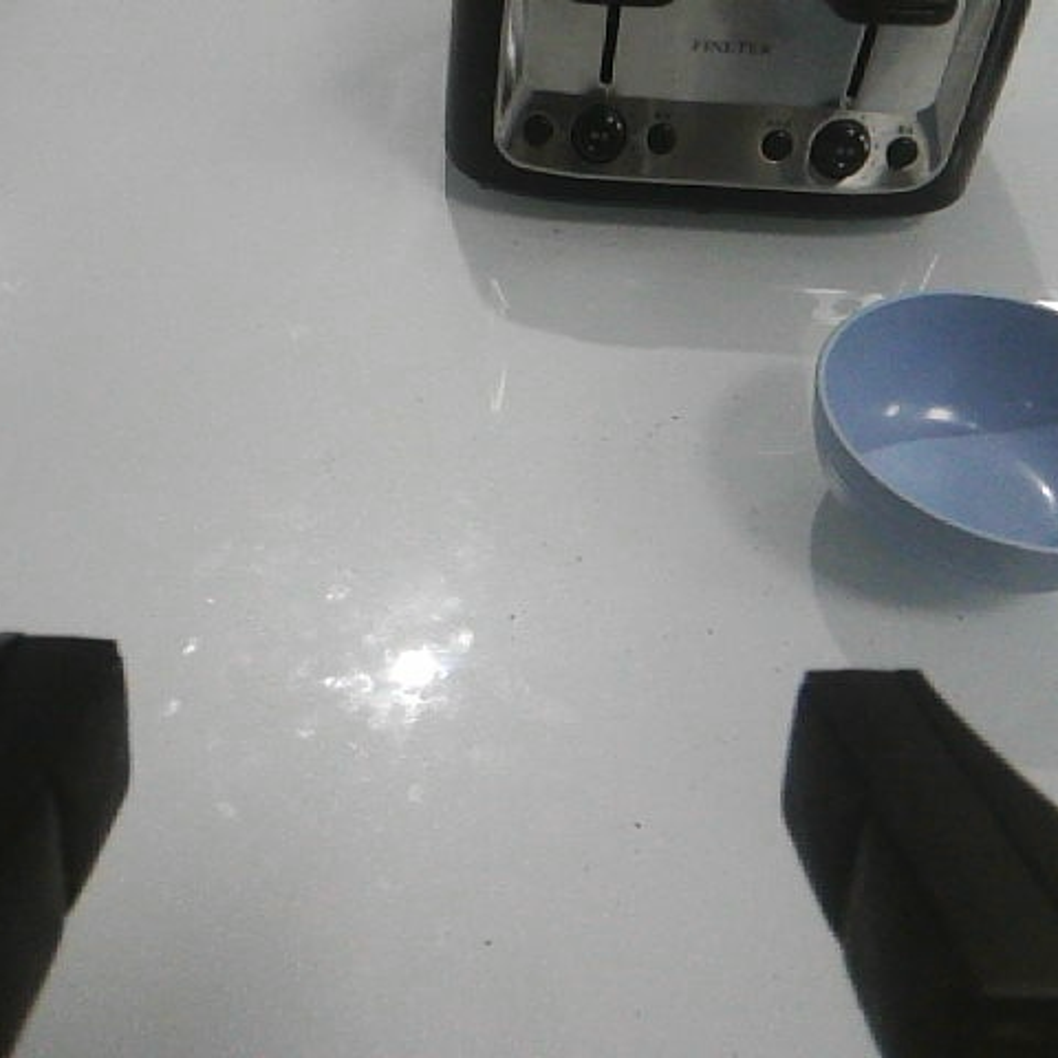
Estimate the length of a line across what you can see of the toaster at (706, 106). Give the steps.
True span ≈ 25.8 cm
Endpoints: (448, 106), (992, 106)
Apparent span = 992 - 448 = 544 px
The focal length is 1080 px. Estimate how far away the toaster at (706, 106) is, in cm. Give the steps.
Distance from the camera = focal length * true span / apparent span = 1080 * 25.8 / 544 = 51.2 cm
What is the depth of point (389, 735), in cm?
36.4
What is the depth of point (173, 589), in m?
0.401
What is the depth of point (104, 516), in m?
0.423
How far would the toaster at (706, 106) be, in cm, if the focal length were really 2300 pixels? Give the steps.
Distance from the camera = focal length * true span / apparent span = 2300 * 25.8 / 544 = 109.1 cm
